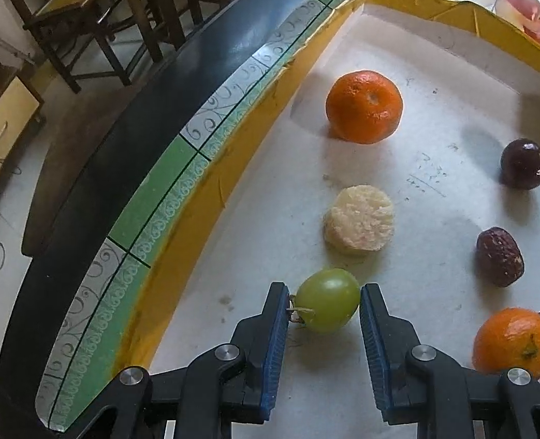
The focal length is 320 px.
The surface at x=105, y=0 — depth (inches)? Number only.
37.0
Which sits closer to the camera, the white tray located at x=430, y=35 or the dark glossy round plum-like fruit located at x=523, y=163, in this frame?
dark glossy round plum-like fruit
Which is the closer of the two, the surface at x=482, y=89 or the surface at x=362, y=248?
surface at x=362, y=248
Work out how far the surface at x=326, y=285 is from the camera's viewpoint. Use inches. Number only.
4.6
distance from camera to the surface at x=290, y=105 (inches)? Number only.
6.4
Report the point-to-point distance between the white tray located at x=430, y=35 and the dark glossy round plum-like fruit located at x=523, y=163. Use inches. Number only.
4.3
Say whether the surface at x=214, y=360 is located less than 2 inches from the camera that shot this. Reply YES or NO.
NO
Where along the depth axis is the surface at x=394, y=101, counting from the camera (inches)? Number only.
5.2
